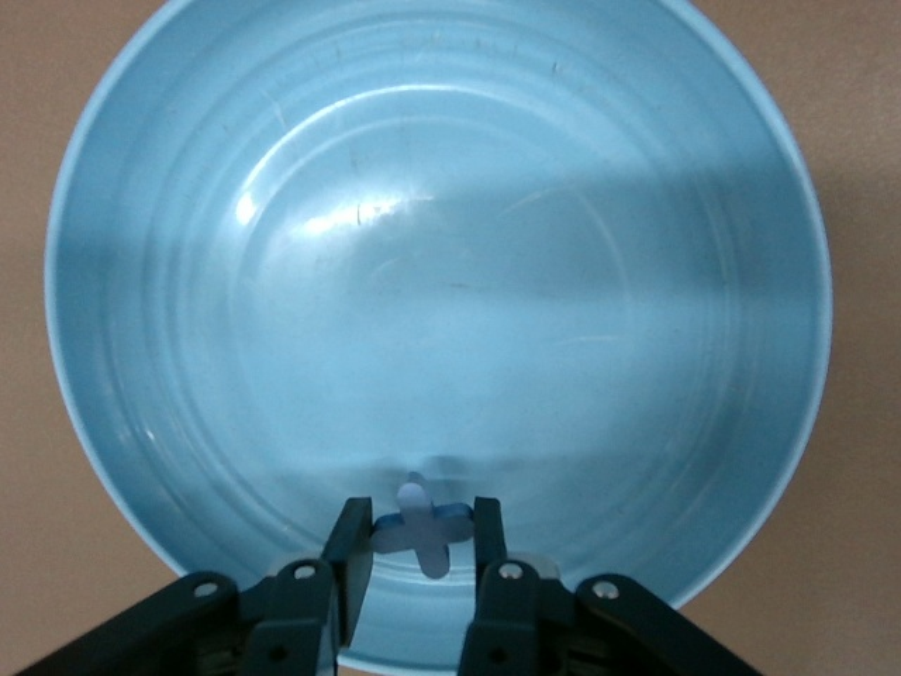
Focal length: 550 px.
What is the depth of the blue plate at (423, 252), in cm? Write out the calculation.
Actual size ≈ 19.6 cm
Edges: (47, 303), (831, 303)
Size in the image = 831 - 47 = 784 px
Distance from the camera = focal length * actual size / size in the image = 550 * 19.6 / 784 = 13.8 cm
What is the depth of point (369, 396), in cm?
16.2
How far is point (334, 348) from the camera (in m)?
0.16
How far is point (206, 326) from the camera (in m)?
0.16
